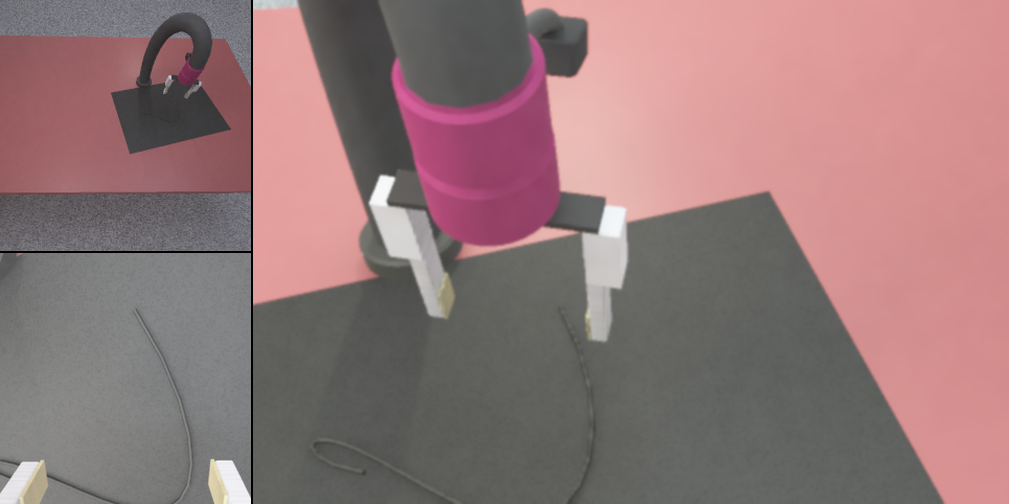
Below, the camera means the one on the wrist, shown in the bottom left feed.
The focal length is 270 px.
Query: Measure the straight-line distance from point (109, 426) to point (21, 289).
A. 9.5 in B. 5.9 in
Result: B.
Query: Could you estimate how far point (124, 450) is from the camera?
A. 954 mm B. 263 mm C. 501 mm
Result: B.
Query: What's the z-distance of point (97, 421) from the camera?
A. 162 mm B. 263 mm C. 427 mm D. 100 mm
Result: B.
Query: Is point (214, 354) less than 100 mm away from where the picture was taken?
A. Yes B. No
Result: B.
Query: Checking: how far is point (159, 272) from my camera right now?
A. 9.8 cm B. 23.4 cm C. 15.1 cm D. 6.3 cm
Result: B.
